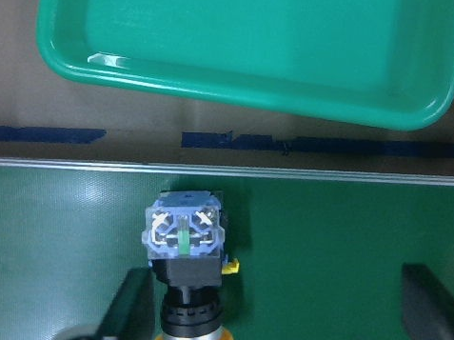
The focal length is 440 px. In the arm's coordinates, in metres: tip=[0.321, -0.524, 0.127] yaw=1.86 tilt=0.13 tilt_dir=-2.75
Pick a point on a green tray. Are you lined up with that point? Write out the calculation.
Green tray: pixel (310, 4)
Spot straight below the gripper: (267, 236)
Offset right in the picture ≈ 0.033 m
Offset up in the picture ≈ 0.132 m
Picture right, in the arm's axes = (cos(yaw), sin(yaw)) = (cos(1.86), sin(1.86)) = (-0.285, 0.958)
Picture up, in the arm's axes = (-sin(yaw), cos(yaw)) = (-0.958, -0.285)
Move = offset right × picture right + offset up × picture up = 0.033 × (-0.285, 0.958) + 0.132 × (-0.958, -0.285) = (-0.136, -0.006) m
New position = tip + move = (0.321, -0.524) + (-0.136, -0.006) = (0.185, -0.530) m
Distance to move = √((-0.136)² + (-0.006)²) = 0.136 m
Lined up (within 0.02 m)? 0.136 ≥ 0.02, so no
